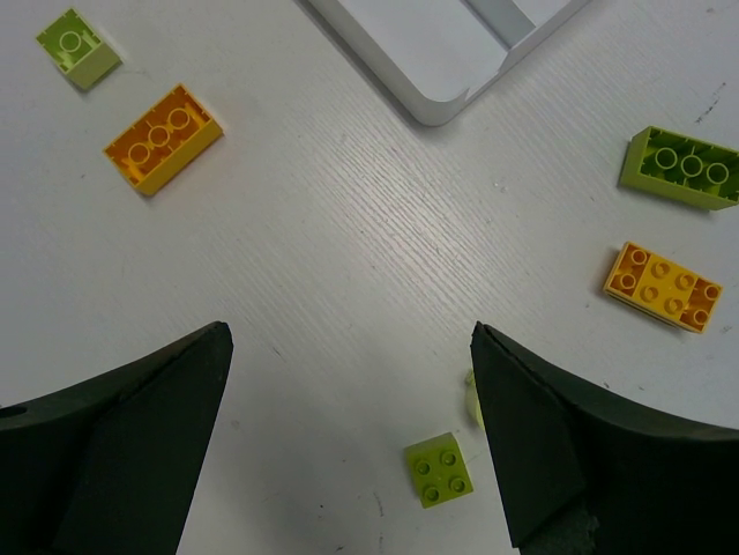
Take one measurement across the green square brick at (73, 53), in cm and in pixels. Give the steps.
Real size ≈ 3.1 cm
Endpoints: (59, 66), (96, 34)
Size in pixels = √((96 − 59)² + (66 − 34)²) = 49 px
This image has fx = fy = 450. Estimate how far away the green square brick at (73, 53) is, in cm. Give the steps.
Depth = focal length × real size / size in pixels = 450 × 3.1 / 49 = 28.5 cm
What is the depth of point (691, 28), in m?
0.295
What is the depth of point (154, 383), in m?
0.098
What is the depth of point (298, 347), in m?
0.286
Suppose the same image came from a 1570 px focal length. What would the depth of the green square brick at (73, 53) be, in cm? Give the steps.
Depth = focal length × real size / size in pixels = 1570 × 3.1 / 49 = 99.3 cm
